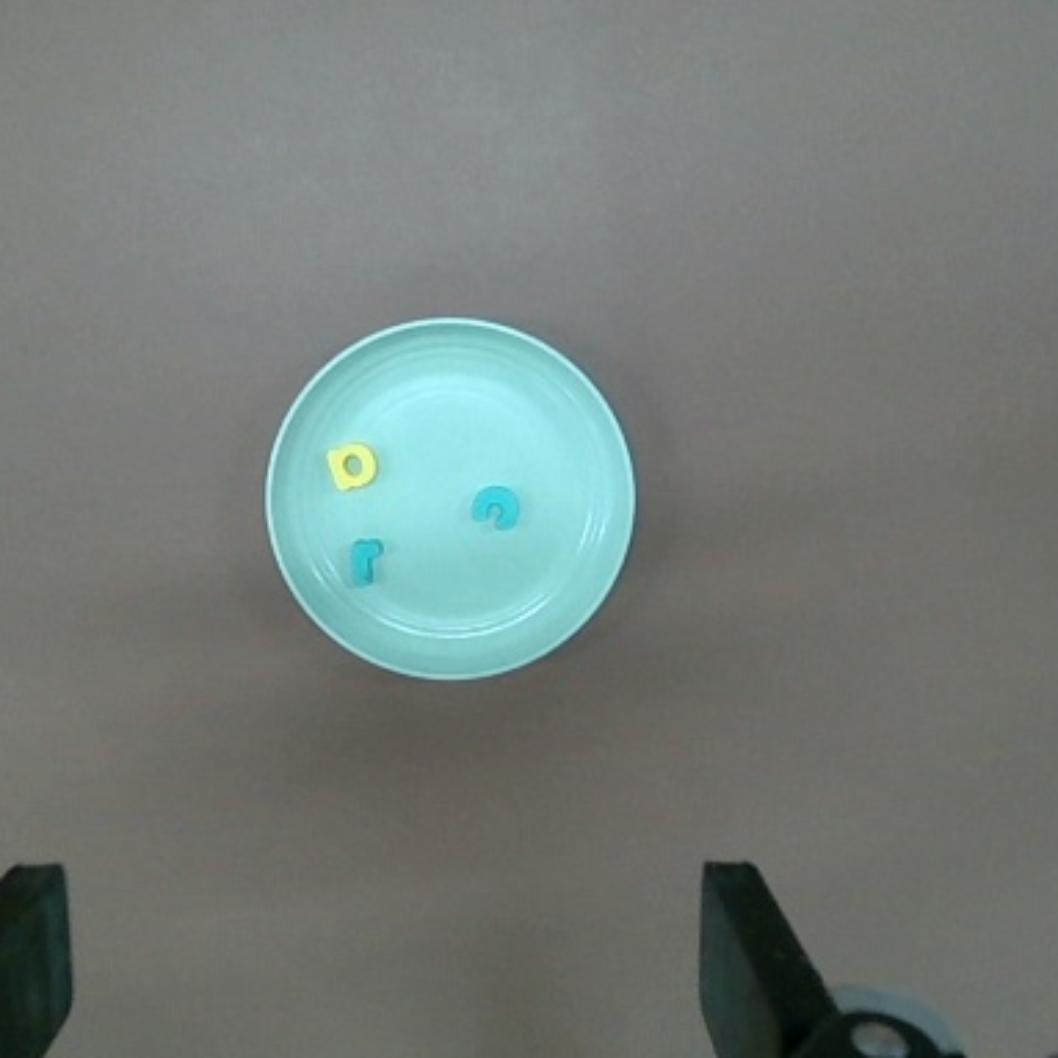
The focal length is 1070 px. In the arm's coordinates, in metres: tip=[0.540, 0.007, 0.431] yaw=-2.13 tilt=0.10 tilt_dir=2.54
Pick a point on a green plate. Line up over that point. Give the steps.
Green plate: pixel (451, 495)
Where the gripper would land: (440, 448)
Offset right in the picture ~ 0.006 m
Offset up in the picture ~ -0.027 m
Picture right, in the arm's axes = (cos(yaw), sin(yaw)) = (cos(-2.13), sin(-2.13)) = (-0.531, -0.848)
Picture up, in the arm's axes = (-sin(yaw), cos(yaw)) = (0.848, -0.531)
Move = offset right * picture right + offset up * picture up = 0.006 * (-0.531, -0.848) + (-0.027) * (0.848, -0.531) = (-0.026, 0.009) m
Goal = tip + move = (0.540, 0.007) + (-0.026, 0.009) = (0.514, 0.016) m
Distance to move = sqrt((-0.026)**2 + 0.009**2) = 0.028 m
Already lined up (within 0.02 m)? 0.028 >= 0.02, so no
